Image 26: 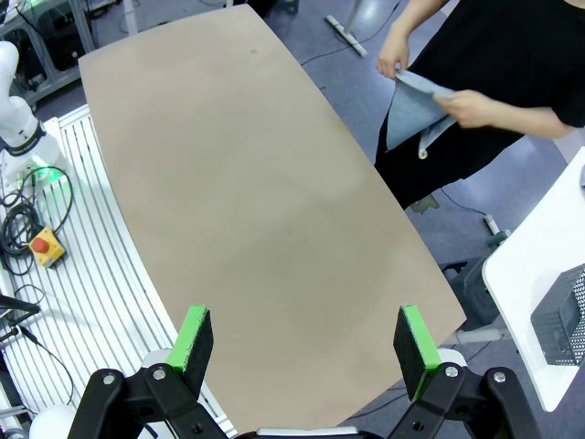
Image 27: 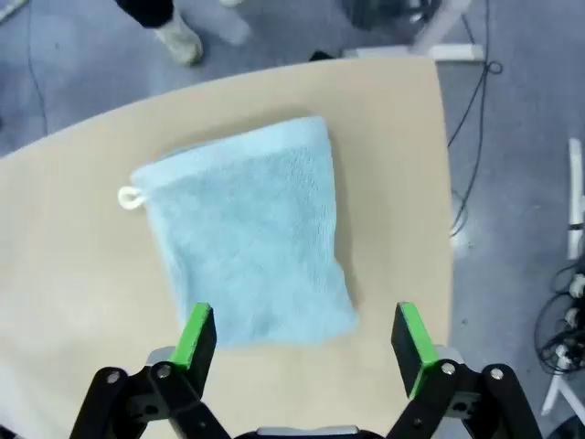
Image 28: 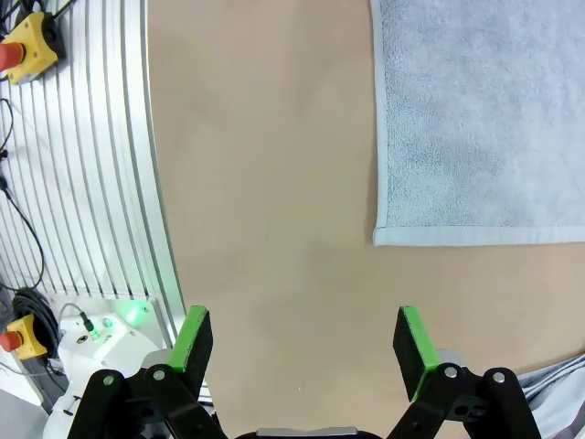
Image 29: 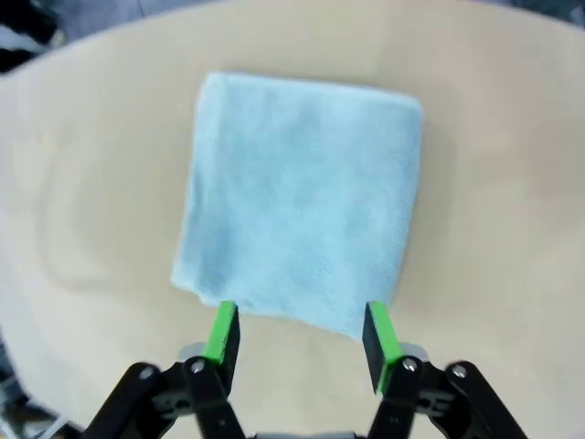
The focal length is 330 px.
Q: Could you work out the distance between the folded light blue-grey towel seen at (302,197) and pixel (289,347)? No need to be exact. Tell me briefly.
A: I'd say 0.14 m.
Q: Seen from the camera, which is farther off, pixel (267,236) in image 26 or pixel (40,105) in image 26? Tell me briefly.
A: It's pixel (40,105) in image 26.
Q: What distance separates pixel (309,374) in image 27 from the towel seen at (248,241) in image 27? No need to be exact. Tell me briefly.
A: The distance is about 0.16 m.
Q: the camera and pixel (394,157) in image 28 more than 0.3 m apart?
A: no
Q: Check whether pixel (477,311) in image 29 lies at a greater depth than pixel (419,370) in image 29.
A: yes
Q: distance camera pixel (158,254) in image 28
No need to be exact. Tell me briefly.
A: Depth: 0.43 m.
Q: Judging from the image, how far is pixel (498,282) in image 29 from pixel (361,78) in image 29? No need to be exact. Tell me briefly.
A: That's roughly 0.20 m.
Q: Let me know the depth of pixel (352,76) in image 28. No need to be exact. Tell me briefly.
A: 0.21 m or so.
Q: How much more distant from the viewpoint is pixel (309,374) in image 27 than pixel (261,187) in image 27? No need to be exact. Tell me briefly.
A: The gap is 0.06 m.
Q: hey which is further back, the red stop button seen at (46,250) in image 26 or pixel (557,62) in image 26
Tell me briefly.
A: It would be the red stop button seen at (46,250) in image 26.
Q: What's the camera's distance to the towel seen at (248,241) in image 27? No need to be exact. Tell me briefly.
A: I'd estimate 0.27 m.
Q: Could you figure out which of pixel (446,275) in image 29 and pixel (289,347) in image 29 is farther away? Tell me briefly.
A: Pixel (289,347) in image 29 is deeper.
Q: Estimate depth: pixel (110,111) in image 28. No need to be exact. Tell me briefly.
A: Roughly 0.37 m from the viewpoint.
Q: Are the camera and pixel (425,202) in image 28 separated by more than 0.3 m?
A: no
